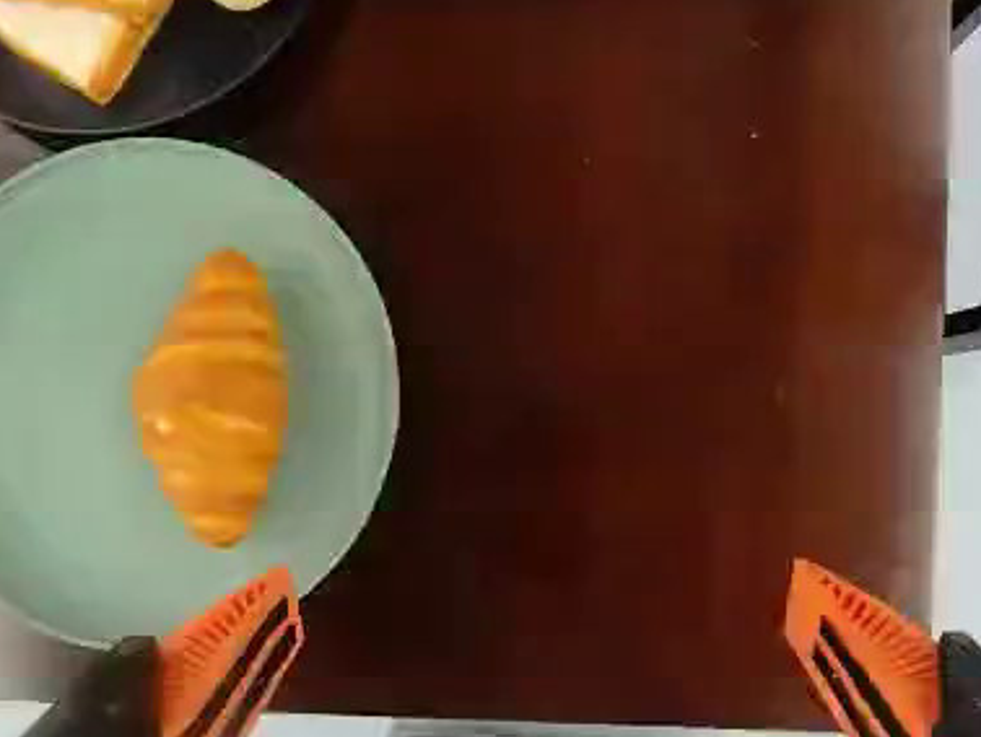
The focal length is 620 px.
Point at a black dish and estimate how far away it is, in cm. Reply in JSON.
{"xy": [224, 45], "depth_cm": 31.4}
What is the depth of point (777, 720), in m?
0.320
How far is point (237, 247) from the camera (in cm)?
30.8
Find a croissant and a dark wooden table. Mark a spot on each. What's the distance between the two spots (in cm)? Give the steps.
Croissant: pixel (214, 395), depth ≈ 27.8 cm
Dark wooden table: pixel (644, 323), depth ≈ 32.0 cm
Offset in the image plane ≈ 20.6 cm
Depth offset = 32.0 − 27.8 = 4.2 cm
Straight-line distance = √(offset in the image plane² + depth offset²) = √(20.6² + 4.2²) = 21.0 cm
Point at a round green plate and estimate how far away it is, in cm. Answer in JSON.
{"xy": [9, 390], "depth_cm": 31.1}
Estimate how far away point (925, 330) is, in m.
0.317
